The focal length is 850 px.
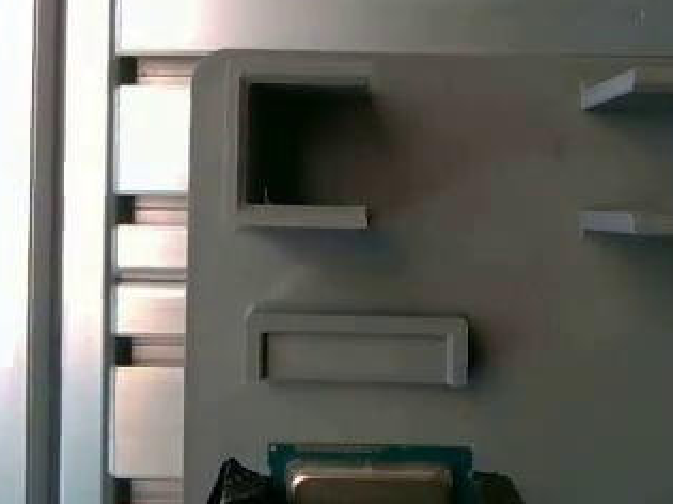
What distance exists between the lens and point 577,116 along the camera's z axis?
0.761 feet

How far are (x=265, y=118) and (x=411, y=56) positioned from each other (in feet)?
0.148

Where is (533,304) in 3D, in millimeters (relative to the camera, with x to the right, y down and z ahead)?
(54, 14, 235)

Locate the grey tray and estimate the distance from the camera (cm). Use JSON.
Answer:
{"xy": [599, 355], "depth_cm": 23.6}

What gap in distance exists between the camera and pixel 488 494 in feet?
0.477

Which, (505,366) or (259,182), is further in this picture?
(505,366)

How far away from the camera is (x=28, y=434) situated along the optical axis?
0.243 meters

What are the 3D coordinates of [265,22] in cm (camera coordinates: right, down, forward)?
(-2.0, -6.5, 23.6)

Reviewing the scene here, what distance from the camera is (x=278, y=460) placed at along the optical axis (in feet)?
0.497

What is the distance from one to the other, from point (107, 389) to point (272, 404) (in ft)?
0.158

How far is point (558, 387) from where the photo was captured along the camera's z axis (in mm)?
237

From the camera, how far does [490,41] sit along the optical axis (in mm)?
236

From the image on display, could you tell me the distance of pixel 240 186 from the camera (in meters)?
0.193

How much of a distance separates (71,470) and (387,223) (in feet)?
0.374

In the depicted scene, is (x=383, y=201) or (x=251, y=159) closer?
(x=251, y=159)

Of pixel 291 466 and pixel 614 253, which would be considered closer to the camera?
pixel 291 466

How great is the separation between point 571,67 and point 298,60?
0.249ft

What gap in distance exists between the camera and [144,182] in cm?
23.9
